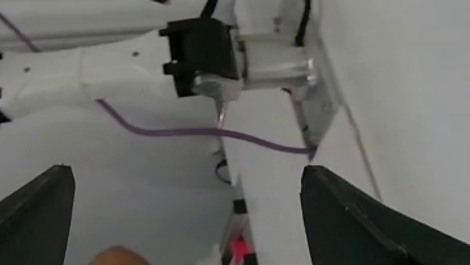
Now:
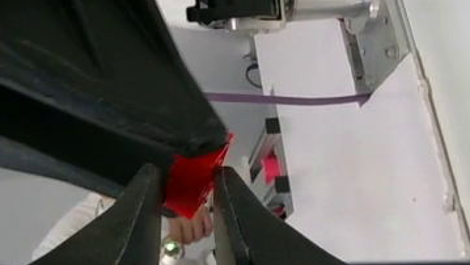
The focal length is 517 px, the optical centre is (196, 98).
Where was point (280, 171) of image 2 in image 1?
[248, 249]
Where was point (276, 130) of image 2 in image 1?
[243, 210]
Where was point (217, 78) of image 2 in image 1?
[189, 176]
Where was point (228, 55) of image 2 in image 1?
[198, 154]
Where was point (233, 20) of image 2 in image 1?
[201, 88]
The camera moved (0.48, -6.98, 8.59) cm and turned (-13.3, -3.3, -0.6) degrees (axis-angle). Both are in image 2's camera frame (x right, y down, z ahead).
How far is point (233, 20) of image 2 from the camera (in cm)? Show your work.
Same point in image 1: (201, 88)
Lens distortion: small
With the camera's turn undone = (201, 88) rotated by (13.3, 3.3, 0.6) degrees = (232, -35)
Shift in y = -35 − 20 = -55 px
Pixels from centre = -35 − 98 = -133 px
Depth = (focal length × move down − pixels from centre × move ahead) / shift = (517 × (-6.98) − (-133) × 8.59) / (-55) = (-3608.66 − (-1142.47)) / (-55) = -2466.19 / (-55) = 44.8 cm
